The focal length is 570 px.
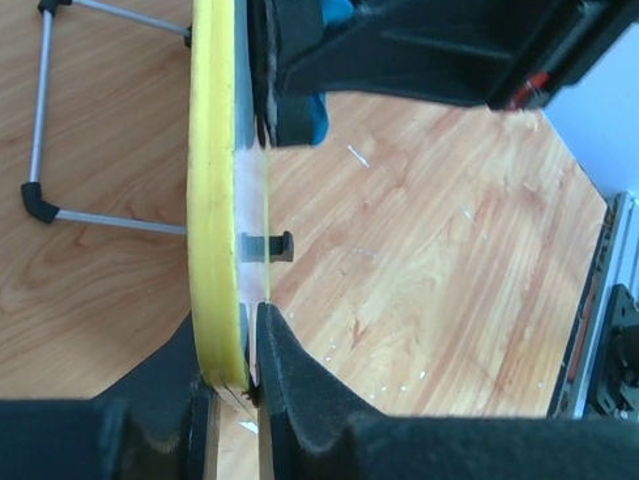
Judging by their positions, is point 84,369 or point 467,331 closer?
point 84,369

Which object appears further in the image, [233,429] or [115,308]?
[233,429]

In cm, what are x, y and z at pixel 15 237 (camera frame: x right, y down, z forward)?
(-16.0, -0.1, 27.7)

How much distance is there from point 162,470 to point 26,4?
367mm

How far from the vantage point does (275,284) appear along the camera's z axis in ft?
1.26

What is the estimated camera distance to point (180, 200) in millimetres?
355

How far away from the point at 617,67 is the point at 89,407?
3.003 ft

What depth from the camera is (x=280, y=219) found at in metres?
0.41

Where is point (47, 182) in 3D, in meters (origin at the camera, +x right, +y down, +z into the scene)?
(-0.152, -0.032, 0.299)

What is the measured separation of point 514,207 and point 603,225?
233 millimetres

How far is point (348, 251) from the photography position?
17.50 inches

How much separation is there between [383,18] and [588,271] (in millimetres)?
617

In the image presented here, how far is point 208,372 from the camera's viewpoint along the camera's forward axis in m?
0.09

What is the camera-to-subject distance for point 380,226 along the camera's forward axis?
0.48 m

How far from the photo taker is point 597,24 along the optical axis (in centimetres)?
19.2

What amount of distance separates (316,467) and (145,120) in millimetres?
351

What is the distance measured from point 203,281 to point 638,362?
2.221 ft

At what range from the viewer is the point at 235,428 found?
0.33 m

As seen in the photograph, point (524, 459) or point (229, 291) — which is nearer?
point (524, 459)

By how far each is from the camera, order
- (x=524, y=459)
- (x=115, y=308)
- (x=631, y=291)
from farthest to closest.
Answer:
(x=631, y=291)
(x=115, y=308)
(x=524, y=459)

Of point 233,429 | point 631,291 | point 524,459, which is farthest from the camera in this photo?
point 631,291

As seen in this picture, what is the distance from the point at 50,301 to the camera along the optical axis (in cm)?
27.9

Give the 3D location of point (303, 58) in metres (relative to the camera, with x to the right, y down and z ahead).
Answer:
(-0.006, -0.061, 0.189)
